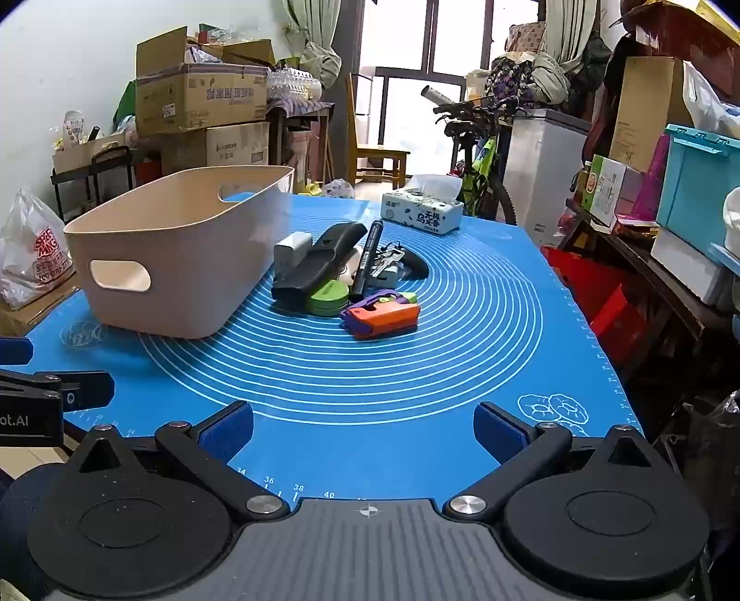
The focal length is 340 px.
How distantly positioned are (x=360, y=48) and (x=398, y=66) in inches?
31.00

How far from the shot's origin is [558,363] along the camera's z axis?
32.2cm

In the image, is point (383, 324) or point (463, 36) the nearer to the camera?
point (383, 324)

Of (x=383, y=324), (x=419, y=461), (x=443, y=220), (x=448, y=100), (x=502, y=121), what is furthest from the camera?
(x=502, y=121)

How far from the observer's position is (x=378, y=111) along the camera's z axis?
2823 millimetres

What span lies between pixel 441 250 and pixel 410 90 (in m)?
3.023

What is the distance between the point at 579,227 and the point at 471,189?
47.7 cm

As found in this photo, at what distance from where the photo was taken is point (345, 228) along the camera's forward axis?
1.419ft

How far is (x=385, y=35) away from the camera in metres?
2.371

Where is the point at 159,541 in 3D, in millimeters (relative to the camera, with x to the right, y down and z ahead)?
(-33, 34, 39)

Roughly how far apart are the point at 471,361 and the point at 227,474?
0.283 m

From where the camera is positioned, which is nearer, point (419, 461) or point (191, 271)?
point (419, 461)

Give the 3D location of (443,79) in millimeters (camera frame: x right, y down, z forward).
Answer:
(694, -2299, 2571)

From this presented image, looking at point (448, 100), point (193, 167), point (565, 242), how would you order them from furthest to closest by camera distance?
point (448, 100), point (565, 242), point (193, 167)

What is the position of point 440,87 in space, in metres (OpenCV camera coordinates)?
(0.674, -2.244, 2.637)

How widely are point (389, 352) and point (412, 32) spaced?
11.182 ft

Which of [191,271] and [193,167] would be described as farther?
[193,167]

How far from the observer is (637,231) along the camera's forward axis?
29.43 inches

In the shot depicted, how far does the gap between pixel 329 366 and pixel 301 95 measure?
1.593 metres

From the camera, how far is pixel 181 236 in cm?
23.7

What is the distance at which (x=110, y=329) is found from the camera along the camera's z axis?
0.308 meters

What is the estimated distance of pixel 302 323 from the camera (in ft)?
1.140

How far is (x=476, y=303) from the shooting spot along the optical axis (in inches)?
16.11
